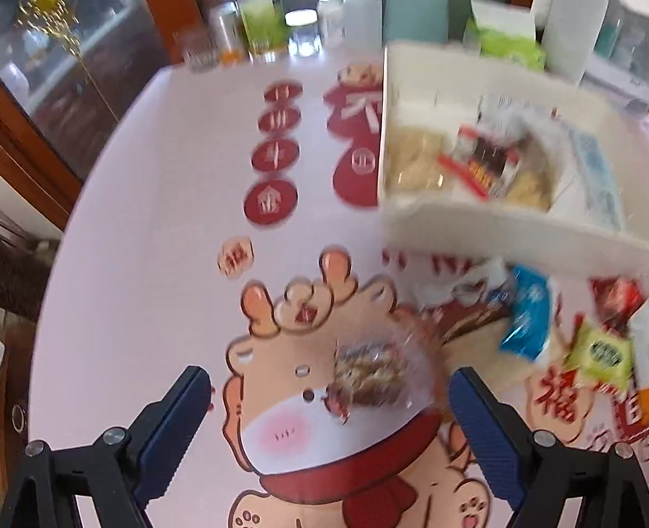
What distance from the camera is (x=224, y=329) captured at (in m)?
0.254

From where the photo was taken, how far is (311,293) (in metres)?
0.262

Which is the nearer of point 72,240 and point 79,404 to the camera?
point 79,404

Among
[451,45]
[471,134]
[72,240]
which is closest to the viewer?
[471,134]

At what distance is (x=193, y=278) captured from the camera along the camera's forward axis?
10.99 inches

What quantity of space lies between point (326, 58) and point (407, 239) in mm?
371

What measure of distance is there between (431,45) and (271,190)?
37.9cm

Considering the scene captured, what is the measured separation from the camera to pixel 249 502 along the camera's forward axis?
0.188 metres

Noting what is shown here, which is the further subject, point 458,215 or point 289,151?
point 289,151

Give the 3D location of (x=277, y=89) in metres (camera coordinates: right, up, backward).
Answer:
(-0.067, 0.252, -0.407)

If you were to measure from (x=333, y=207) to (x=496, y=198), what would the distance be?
160 millimetres

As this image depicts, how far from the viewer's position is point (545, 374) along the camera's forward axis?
21.0 centimetres

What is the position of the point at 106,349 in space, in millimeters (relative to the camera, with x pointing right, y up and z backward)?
(-217, -81, -254)

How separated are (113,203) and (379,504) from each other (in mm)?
433

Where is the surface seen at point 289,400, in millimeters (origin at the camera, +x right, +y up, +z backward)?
(-27, -102, -225)

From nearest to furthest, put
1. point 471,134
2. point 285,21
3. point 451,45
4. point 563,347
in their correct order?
point 563,347 < point 471,134 < point 285,21 < point 451,45

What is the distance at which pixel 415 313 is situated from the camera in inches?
9.69

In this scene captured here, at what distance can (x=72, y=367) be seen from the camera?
24.7 centimetres

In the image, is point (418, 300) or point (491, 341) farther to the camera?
point (418, 300)

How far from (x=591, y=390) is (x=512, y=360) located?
104 millimetres

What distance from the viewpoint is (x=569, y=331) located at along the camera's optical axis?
22.3 centimetres

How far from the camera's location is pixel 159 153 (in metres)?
0.371

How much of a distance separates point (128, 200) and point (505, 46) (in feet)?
1.964
